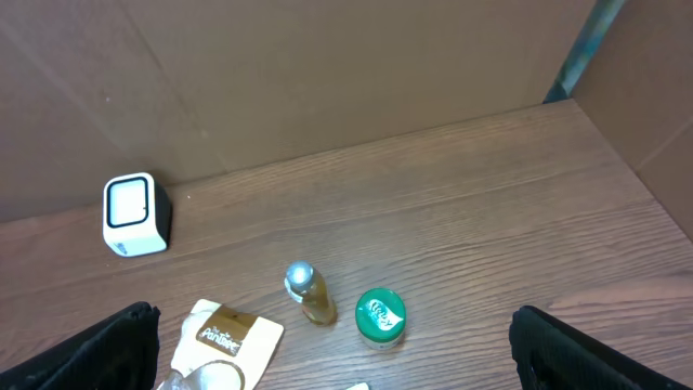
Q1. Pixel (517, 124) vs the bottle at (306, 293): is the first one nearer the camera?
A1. No.

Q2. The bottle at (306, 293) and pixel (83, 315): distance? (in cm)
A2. Approximately 42.5 centimeters.

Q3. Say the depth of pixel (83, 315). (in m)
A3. Approximately 0.577 meters.

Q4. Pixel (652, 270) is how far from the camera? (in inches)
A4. Approximately 20.5 inches.

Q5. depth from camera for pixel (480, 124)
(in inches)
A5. Approximately 27.8 inches.

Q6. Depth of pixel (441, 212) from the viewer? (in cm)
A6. Approximately 61.0 centimeters.

